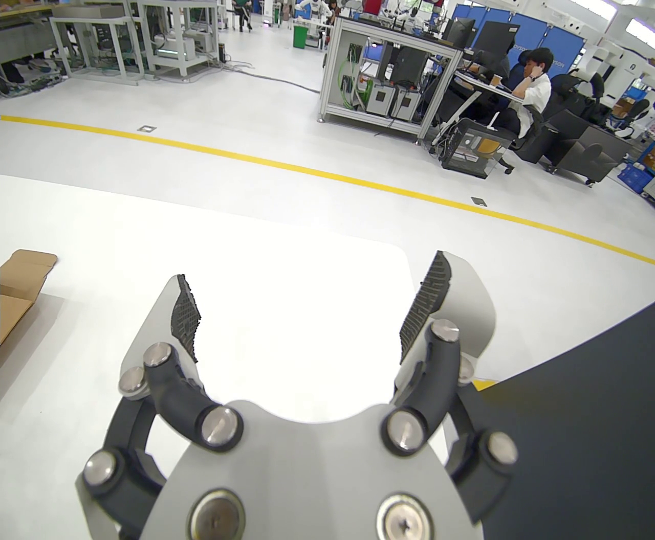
depth to the spot at (x=478, y=448): 0.06 m.
the spot at (x=105, y=28) camera range: 2.72 m.
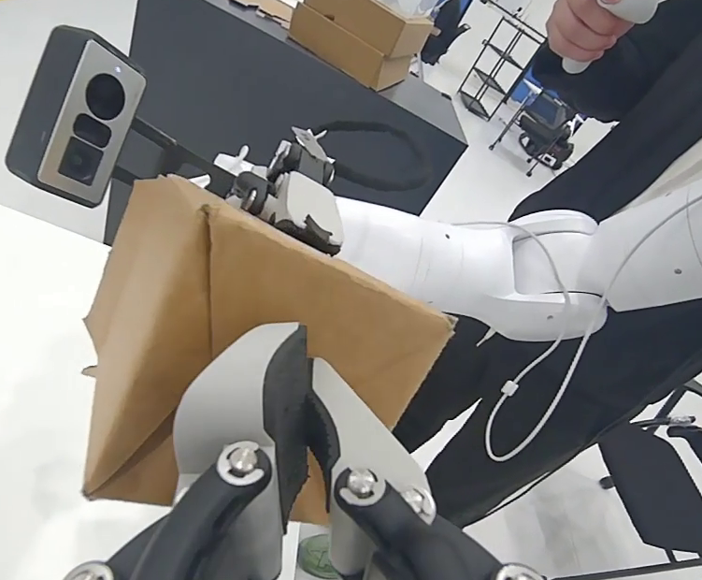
depth to the spot at (x=639, y=147): 0.59 m.
the spot at (x=184, y=457) camera range: 0.09 m.
